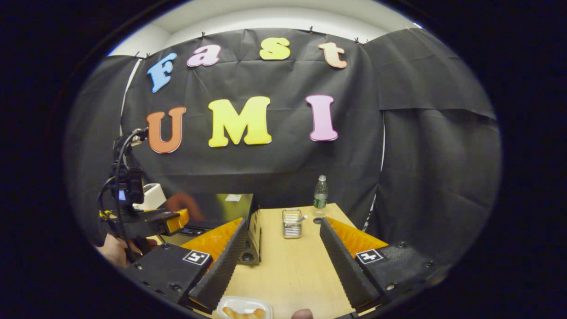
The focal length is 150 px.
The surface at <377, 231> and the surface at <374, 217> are 136 millimetres apart.
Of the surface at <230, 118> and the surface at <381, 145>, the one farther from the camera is the surface at <381, 145>.
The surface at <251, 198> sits 465 millimetres from the camera.
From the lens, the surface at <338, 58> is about 789 millimetres away.
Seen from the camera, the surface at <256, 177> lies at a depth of 785 millimetres.
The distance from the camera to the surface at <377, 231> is 845 millimetres.
